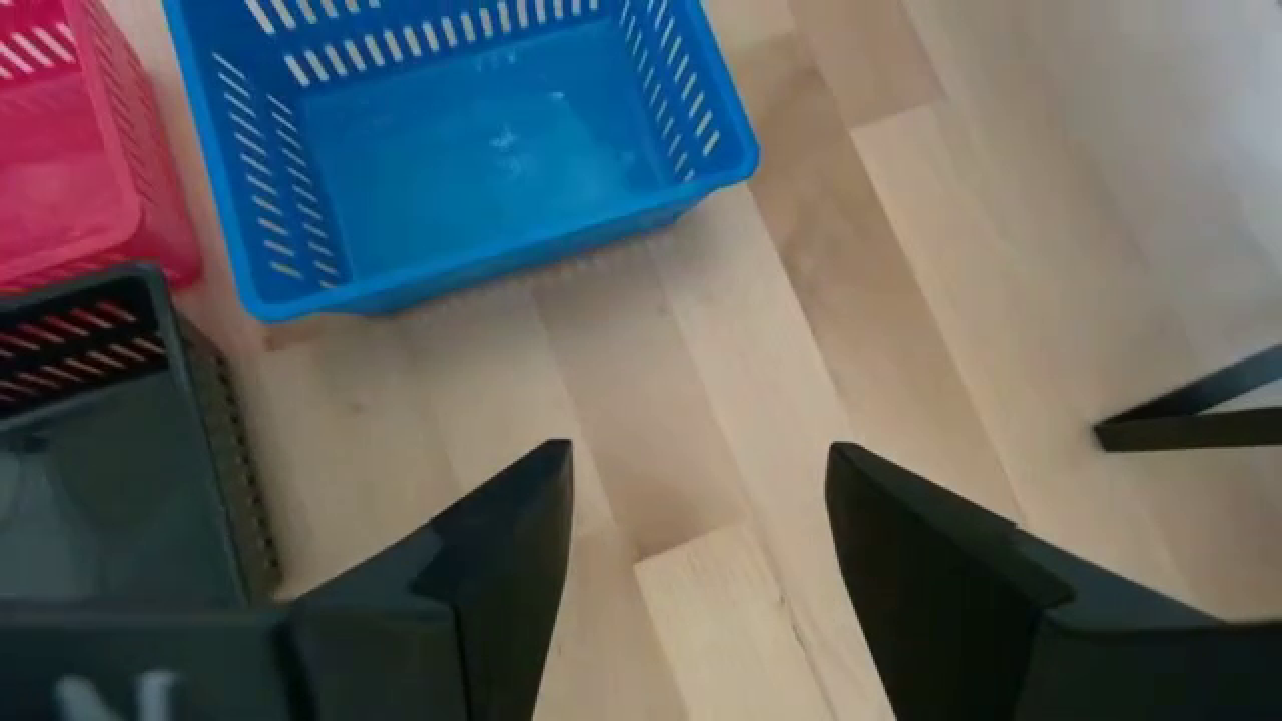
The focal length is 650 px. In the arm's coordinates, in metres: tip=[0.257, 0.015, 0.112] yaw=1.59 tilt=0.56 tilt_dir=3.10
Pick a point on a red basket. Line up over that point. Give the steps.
Red basket: pixel (91, 191)
Going straight down, the gripper lands at: (658, 483)
Gap right in the image ≈ -0.208 m
Gap up in the image ≈ 0.105 m
Image right, in the arm's axes = (cos(yaw), sin(yaw)) = (cos(1.59), sin(1.59)) = (-0.019, 1.000)
Image up, in the arm's axes = (-sin(yaw), cos(yaw)) = (-1.000, -0.019)
Move = gap right * image right + gap up * image up = -0.208 * (-0.019, 1.000) + 0.105 * (-1.000, -0.019) = (-0.101, -0.210) m
Goal = tip + move = (0.257, 0.015) + (-0.101, -0.210) = (0.156, -0.195) m
Length of the move = sqrt((-0.101)^2 + (-0.210)^2) = 0.233 m
Lined up to begin with (within 0.02 m)? 0.233 >= 0.02, so no
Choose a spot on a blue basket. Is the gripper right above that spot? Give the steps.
Blue basket: pixel (447, 139)
Going straight down, the gripper lands at: (658, 483)
Gap right in the image ≈ -0.080 m
Gap up in the image ≈ 0.129 m
Image right, in the arm's axes = (cos(yaw), sin(yaw)) = (cos(1.59), sin(1.59)) = (-0.019, 1.000)
Image up, in the arm's axes = (-sin(yaw), cos(yaw)) = (-1.000, -0.019)
Move = gap right * image right + gap up * image up = -0.080 * (-0.019, 1.000) + 0.129 * (-1.000, -0.019) = (-0.127, -0.082) m
Goal = tip + move = (0.257, 0.015) + (-0.127, -0.082) = (0.130, -0.067) m
Length of the move = sqrt((-0.127)^2 + (-0.082)^2) = 0.151 m
Lined up (within 0.02 m)? 0.151 >= 0.02, so no
